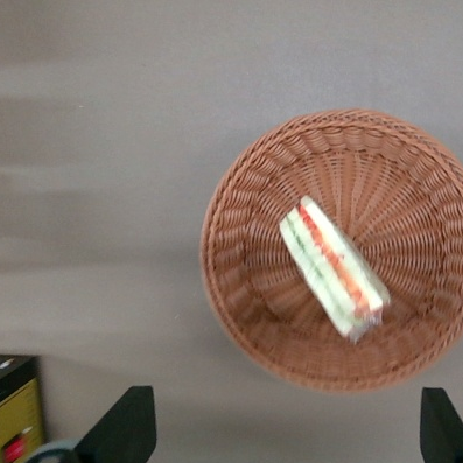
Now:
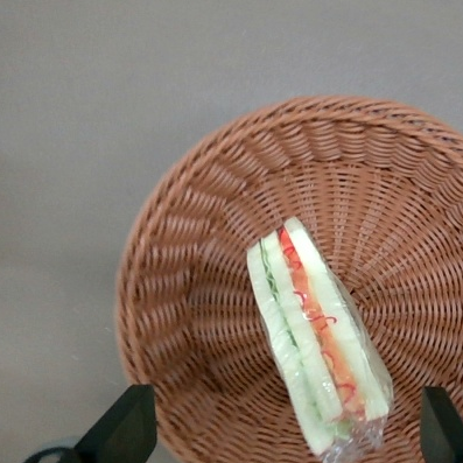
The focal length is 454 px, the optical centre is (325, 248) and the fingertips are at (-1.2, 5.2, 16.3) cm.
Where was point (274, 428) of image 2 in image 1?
[319, 338]
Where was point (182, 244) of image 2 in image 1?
[235, 227]
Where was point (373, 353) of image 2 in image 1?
[372, 274]
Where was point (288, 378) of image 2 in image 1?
[320, 295]
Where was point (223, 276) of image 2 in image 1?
[265, 244]
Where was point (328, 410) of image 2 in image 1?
[347, 309]
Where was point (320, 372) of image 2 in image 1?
[338, 289]
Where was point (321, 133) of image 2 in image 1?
[313, 137]
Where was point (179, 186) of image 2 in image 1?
[228, 190]
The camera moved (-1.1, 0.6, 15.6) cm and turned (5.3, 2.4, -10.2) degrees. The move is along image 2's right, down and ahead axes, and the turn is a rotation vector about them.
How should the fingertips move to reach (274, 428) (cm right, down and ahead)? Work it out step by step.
Match in image 1: (319, 338)
Lens distortion: small
Corrected for the turn = (319, 338) rotated by (-5.3, -2.4, 10.2) degrees = (280, 378)
Shift in y = 378 − 428 = -50 px
Pixels from centre = 378 − 248 = 130 px
Depth = (focal length × move down − pixels from centre × move ahead) ÷ shift = (454 × 0.6 − 130 × 15.6) ÷ (-50) = (272.4 − 2028) ÷ (-50) = -1755.6 ÷ (-50) = 35.1 cm
Right of the camera = (x − centre x) × depth ÷ focal length = (274 − 325) × 35.1 ÷ 454 = -3.9 cm
Down from the camera = (y − centre y) × depth ÷ focal length = (428 − 248) × 35.1 ÷ 454 = 13.9 cm
From the fingertips = (right, down, depth) − fingertips = (-3.9, 13.9, 35.1) − (-1.2, 5.2, 16.3) = (-2.7, 8.7, 18.8) cm
Between the fingers? no
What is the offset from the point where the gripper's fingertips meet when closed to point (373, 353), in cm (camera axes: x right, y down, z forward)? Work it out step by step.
Match in image 1: (372, 274)
Lens distortion: small
Corrected for the turn = (372, 274) rotated by (-5.3, -2.4, 10.2) degrees = (344, 322)
Shift in y = 322 − 353 = -31 px
Pixels from centre = 322 − 248 = 74 px
Depth = (focal length × move down − pixels from centre × move ahead) ÷ shift = (454 × 0.6 − 74 × 15.6) ÷ (-31) = (272.4 − 1154.4) ÷ (-31) = -882 ÷ (-31) = 28.5 cm
Right of the camera = (x − centre x) × depth ÷ focal length = (373 − 325) × 28.5 ÷ 454 = 3.0 cm
Down from the camera = (y − centre y) × depth ÷ focal length = (353 − 248) × 28.5 ÷ 454 = 6.6 cm
From the fingertips = (right, down, depth) − fingertips = (3.0, 6.6, 28.5) − (-1.2, 5.2, 16.3) = (4.2, 1.4, 12.2) cm
Between the fingers? no
